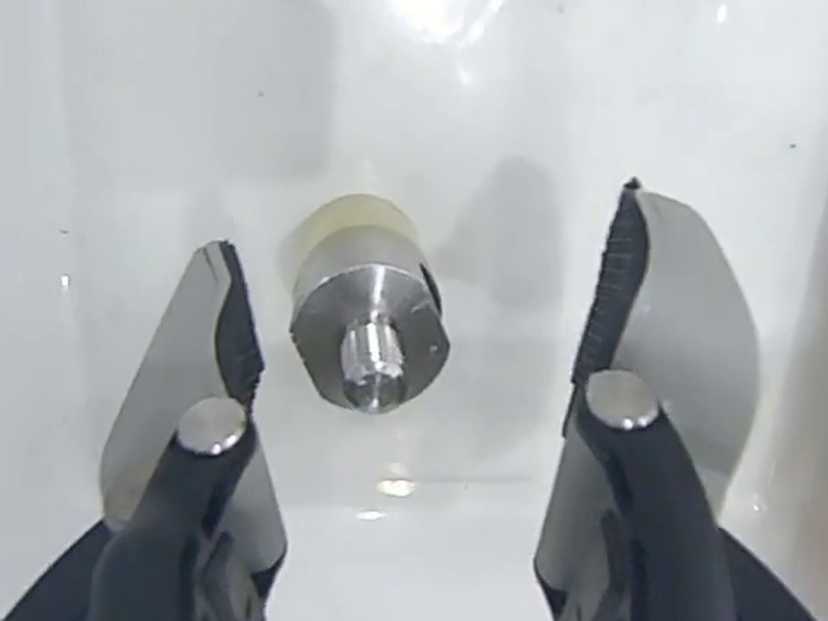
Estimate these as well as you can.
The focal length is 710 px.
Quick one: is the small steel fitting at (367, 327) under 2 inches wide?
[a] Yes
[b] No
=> [a]
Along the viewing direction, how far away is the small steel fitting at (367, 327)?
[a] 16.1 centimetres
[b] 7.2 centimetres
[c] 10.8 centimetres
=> [c]
